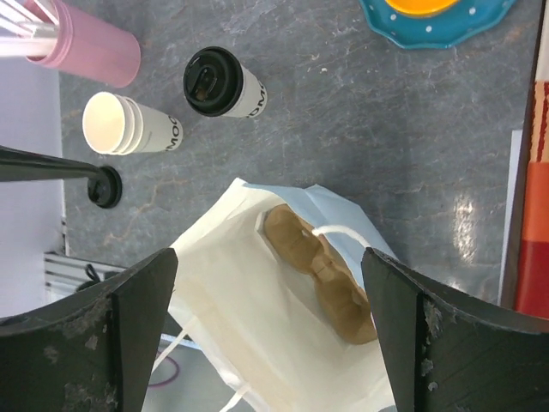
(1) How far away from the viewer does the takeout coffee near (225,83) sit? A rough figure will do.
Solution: About 17 in.
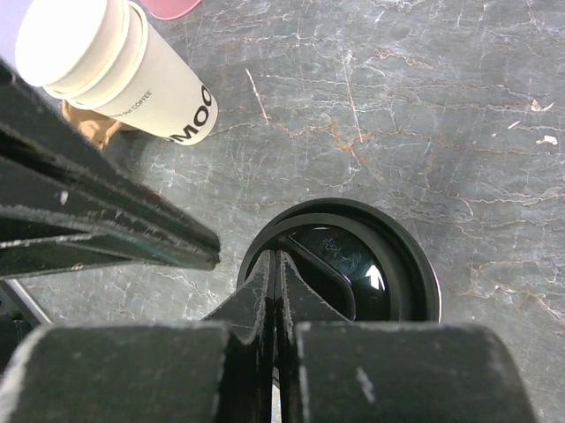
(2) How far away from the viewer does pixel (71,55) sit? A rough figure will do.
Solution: About 8 in.
